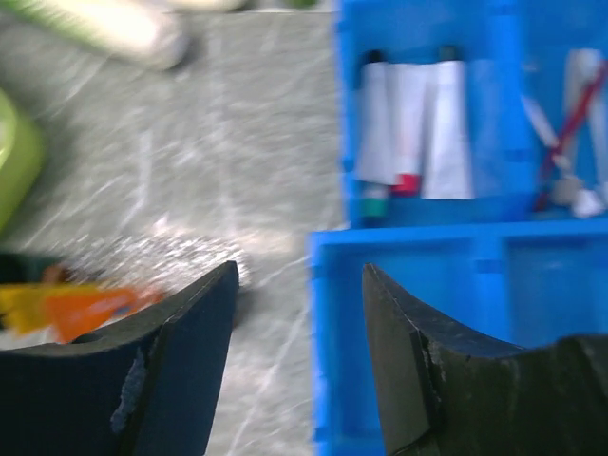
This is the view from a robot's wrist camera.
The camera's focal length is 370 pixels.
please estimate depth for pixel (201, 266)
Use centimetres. 45.8 cm
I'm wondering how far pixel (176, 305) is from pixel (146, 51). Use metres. 0.445 m
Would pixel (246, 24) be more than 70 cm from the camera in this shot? No
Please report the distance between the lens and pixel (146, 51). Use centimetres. 44.4 cm
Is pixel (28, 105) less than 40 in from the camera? Yes
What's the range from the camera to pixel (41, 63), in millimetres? 521 mm
